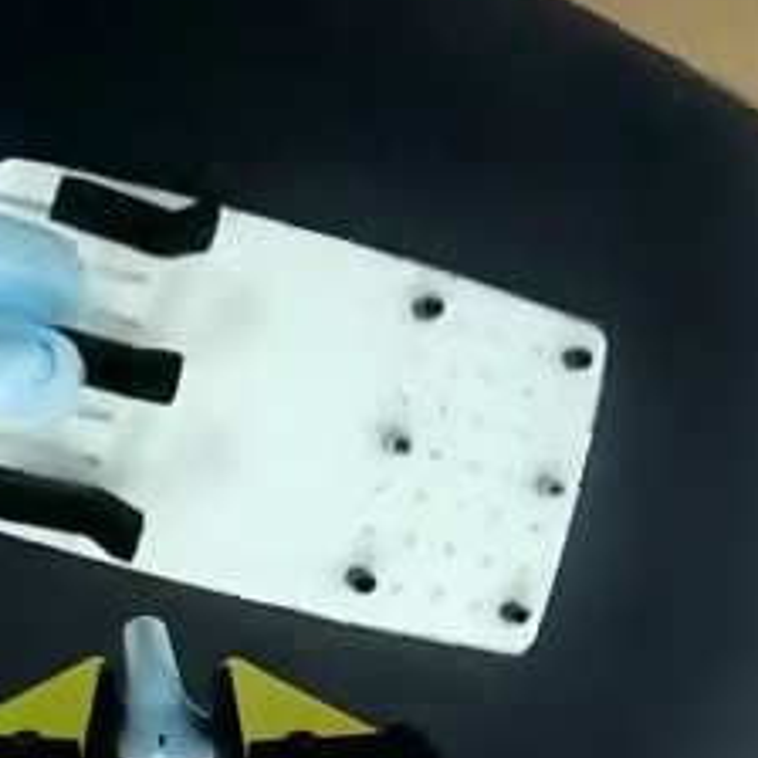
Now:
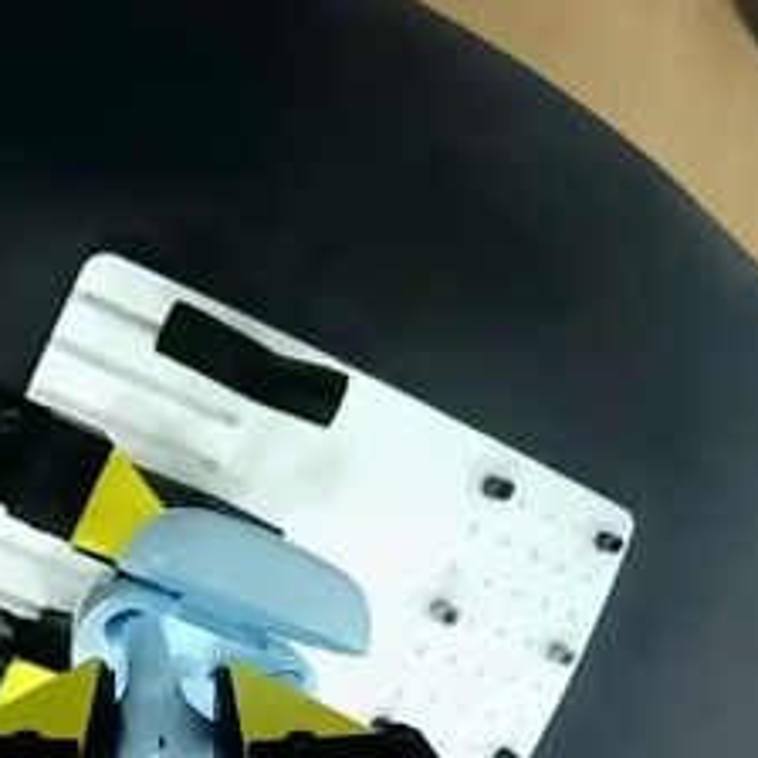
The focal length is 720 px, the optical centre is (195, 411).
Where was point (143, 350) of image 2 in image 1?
[52, 232]
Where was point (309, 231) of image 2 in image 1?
[191, 107]
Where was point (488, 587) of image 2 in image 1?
[445, 414]
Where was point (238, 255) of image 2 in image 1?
[141, 140]
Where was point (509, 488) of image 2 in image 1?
[438, 307]
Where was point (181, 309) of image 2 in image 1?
[67, 184]
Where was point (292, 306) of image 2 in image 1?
[185, 172]
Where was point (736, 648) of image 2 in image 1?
out of view
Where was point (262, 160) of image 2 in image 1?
[138, 58]
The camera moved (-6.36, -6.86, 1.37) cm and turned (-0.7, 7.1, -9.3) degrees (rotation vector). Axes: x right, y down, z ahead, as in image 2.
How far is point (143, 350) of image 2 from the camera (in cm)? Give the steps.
Match in image 1: (52, 232)
Lens distortion: too large to triangulate
Depth ≈ 27.2 cm
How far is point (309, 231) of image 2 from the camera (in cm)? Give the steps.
Match in image 1: (191, 107)
Lens distortion: too large to triangulate
Depth ≈ 28.8 cm
